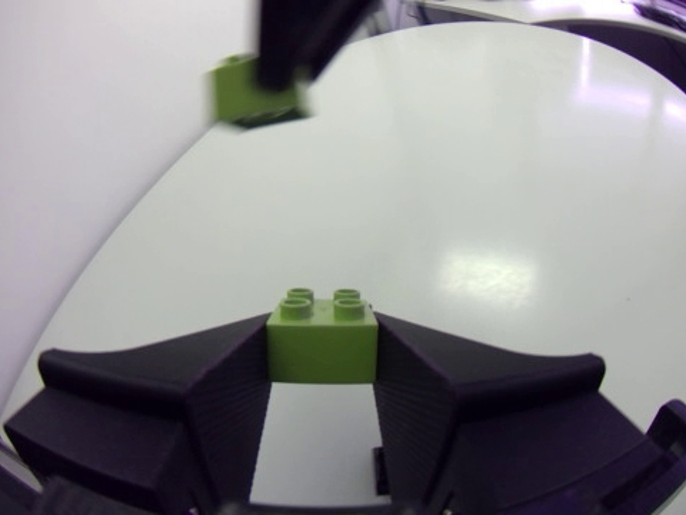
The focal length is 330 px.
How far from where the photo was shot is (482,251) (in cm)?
24.8

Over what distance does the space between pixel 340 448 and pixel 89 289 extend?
0.449 metres

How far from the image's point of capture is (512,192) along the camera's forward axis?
0.274 meters

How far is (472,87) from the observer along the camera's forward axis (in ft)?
1.347

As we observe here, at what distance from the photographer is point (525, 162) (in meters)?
0.291

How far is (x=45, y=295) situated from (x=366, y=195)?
558 millimetres

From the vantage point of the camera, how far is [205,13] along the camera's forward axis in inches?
20.42

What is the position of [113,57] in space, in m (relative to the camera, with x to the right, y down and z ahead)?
(-0.408, -0.352, 0.390)

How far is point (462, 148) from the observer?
0.334 meters

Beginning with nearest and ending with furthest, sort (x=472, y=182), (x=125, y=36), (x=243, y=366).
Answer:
1. (x=243, y=366)
2. (x=472, y=182)
3. (x=125, y=36)

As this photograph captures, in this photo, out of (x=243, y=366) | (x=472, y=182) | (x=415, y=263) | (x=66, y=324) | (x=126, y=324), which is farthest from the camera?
(x=66, y=324)

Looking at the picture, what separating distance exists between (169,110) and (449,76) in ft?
1.744

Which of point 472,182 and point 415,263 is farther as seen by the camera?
point 472,182

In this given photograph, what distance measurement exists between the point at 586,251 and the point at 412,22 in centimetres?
148.4

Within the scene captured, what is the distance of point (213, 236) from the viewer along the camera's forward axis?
1.206ft

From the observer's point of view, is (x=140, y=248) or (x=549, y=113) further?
(x=140, y=248)

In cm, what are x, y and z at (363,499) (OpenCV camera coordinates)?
(1.6, 15.2, 16.2)

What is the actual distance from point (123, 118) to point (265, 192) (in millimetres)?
350

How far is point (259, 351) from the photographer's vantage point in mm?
84

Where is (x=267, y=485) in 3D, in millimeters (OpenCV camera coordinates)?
(-48, 159, 181)

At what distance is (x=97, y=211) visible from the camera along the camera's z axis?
0.456 metres

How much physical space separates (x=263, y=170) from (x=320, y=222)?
0.508 feet

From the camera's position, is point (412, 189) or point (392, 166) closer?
point (412, 189)
